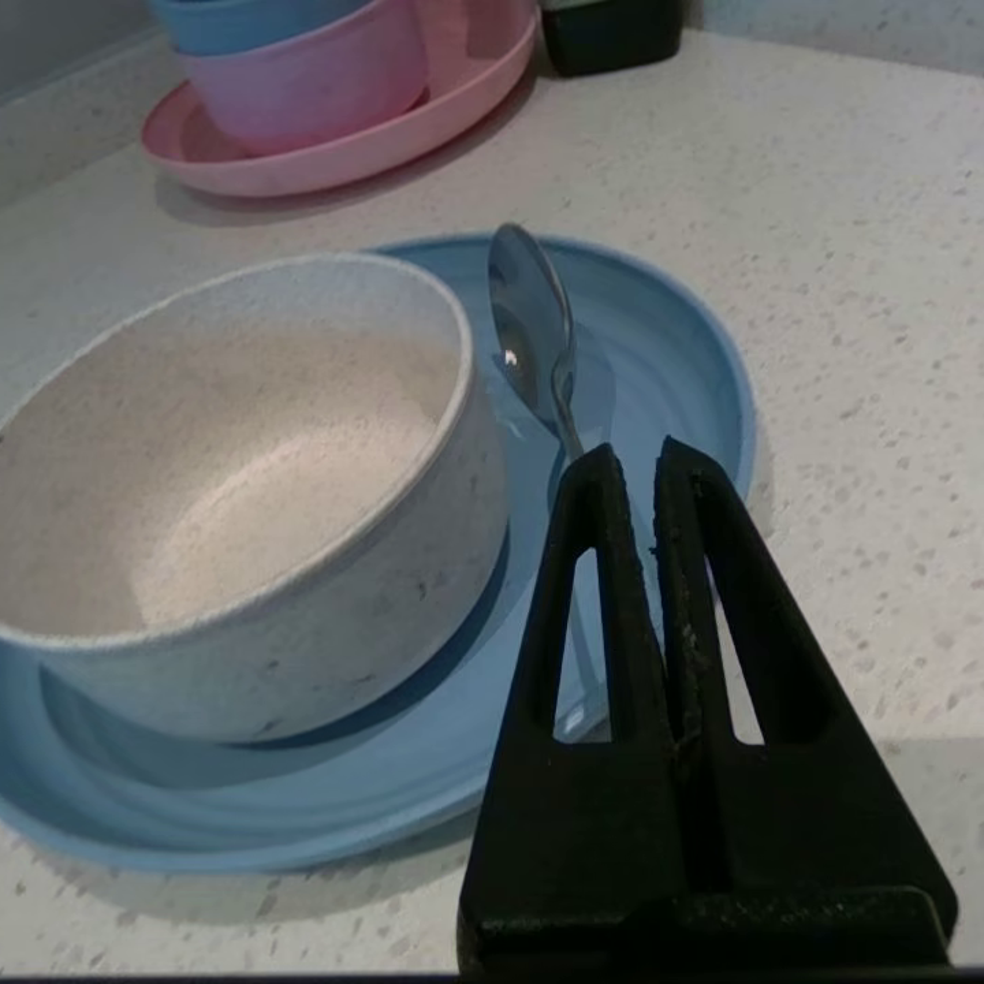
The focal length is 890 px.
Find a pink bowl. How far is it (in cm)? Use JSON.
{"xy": [315, 86], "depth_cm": 37.4}
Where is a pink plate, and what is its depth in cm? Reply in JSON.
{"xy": [362, 155], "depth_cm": 36.5}
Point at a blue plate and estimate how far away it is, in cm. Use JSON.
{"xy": [131, 797], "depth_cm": 18.1}
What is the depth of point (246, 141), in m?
0.396
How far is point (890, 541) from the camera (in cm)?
19.6
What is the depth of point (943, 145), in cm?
30.6
